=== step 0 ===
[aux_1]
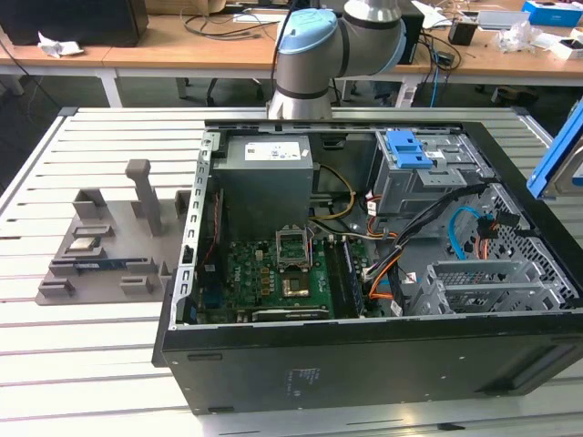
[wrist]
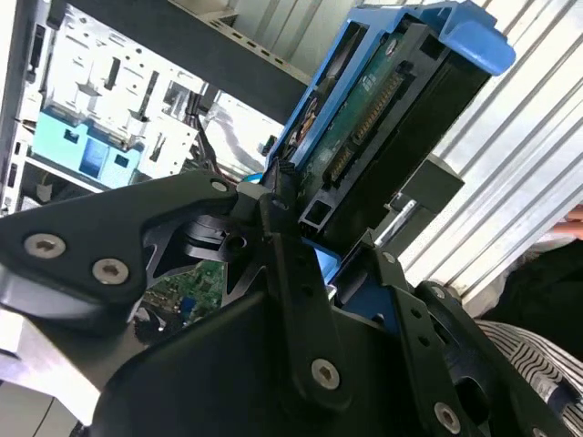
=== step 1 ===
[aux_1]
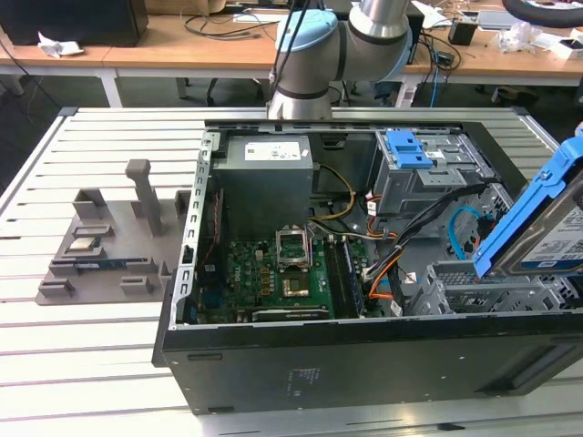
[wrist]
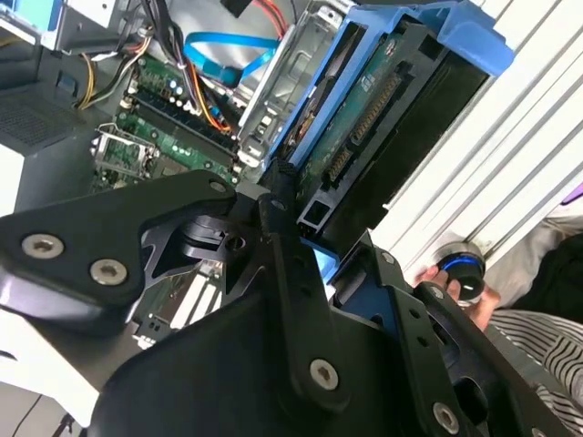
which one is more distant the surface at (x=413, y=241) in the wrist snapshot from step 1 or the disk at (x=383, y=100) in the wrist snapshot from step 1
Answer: The surface at (x=413, y=241) in the wrist snapshot from step 1
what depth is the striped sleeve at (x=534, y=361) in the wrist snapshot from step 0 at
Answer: 31.1 inches
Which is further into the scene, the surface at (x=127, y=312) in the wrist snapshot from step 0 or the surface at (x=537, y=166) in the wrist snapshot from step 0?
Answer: The surface at (x=537, y=166) in the wrist snapshot from step 0
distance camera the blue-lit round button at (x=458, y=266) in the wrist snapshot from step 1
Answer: 18.8 inches
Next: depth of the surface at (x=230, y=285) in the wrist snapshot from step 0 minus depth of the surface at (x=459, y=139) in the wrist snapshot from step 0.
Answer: -14.2 inches
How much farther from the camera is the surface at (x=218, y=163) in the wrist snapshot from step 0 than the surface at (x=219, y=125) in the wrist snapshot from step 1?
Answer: 3.5 inches
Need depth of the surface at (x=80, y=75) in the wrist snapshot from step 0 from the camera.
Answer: 10.9 inches
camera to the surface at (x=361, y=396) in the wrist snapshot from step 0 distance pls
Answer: 2.8 inches
